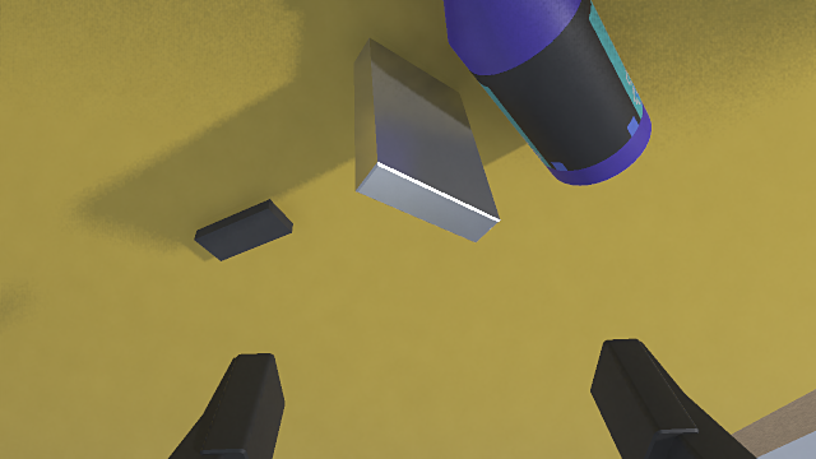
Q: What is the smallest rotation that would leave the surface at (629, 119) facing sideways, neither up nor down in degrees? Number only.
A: 50
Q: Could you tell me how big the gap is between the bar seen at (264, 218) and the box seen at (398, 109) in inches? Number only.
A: 4.6
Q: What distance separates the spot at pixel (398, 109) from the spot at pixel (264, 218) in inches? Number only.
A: 6.0
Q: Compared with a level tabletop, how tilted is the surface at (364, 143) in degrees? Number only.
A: 90
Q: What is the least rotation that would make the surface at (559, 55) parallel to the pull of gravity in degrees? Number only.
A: 77
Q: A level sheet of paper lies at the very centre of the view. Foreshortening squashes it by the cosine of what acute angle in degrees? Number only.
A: 47
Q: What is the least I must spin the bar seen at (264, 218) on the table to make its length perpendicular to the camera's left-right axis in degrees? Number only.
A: 70
